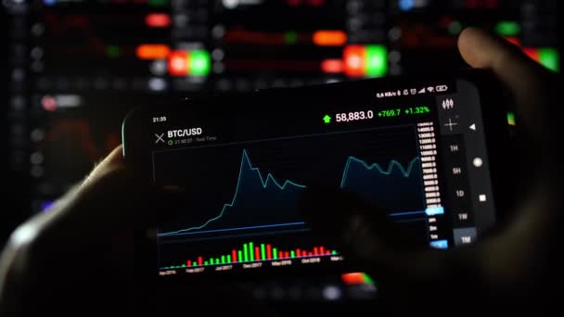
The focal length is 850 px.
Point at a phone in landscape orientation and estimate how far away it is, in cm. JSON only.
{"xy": [326, 147], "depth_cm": 35.4}
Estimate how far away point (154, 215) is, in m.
0.343
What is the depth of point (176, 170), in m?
0.359
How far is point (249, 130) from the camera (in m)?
0.358
